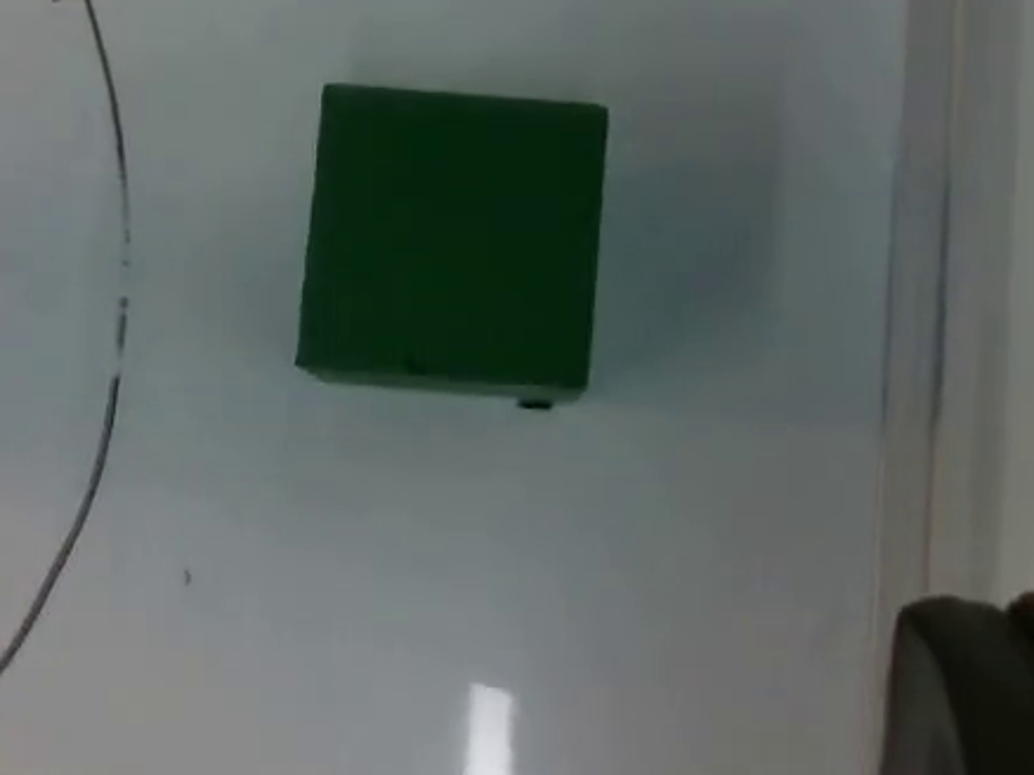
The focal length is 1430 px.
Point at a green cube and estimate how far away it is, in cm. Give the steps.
Position in the image: (456, 202)
Opposite edges: (441, 388), (464, 96)
Span in the image = √((464 - 441)² + (388 - 96)²) = 293 px
True span ≈ 5.1 cm
Distance from the camera = focal length × true span / span in the image = 1430 × 5.1 / 293 = 24.9 cm
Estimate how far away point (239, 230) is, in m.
0.30
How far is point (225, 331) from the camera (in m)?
0.30
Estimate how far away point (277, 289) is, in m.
0.30
